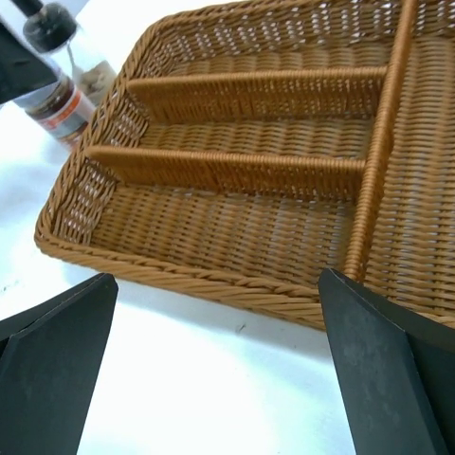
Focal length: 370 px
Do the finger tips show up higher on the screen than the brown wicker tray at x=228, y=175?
No.
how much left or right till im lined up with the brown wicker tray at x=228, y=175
0.6 centimeters to the right.
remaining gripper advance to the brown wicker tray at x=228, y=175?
14.9 centimeters.
